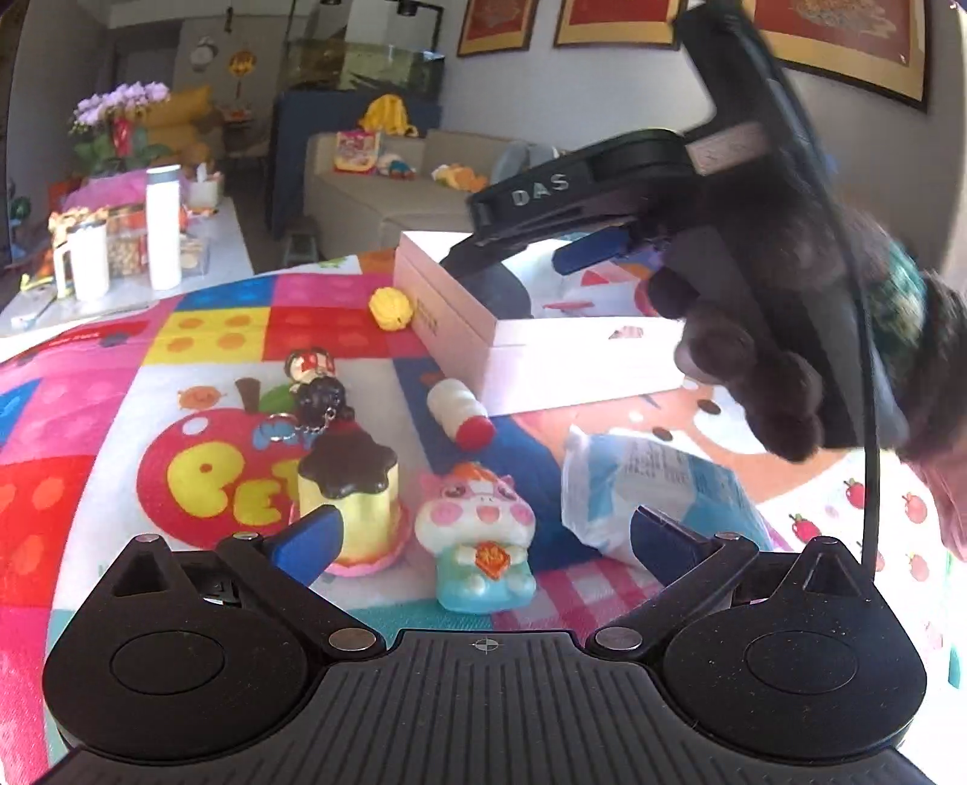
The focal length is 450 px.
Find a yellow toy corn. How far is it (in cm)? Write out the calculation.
Location: (391, 308)
Edges: (372, 317), (409, 299)
Apparent size = √((409 - 372)² + (317 - 299)²) = 41 px
Actual size ≈ 3.4 cm
Depth = focal length · actual size / apparent size = 450 · 3.4 / 41 = 37.3 cm
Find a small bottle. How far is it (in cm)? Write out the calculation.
Location: (460, 408)
Edges: (436, 383), (484, 447)
Apparent size = √((484 - 436)² + (447 - 383)²) = 80 px
Actual size ≈ 4.8 cm
Depth = focal length · actual size / apparent size = 450 · 4.8 / 80 = 27.0 cm
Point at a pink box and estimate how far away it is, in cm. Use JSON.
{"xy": [532, 357], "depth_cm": 27.0}
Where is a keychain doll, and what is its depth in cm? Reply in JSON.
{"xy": [318, 387], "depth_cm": 23.8}
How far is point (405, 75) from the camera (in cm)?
227.3
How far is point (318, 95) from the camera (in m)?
1.904
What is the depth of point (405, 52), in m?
2.181
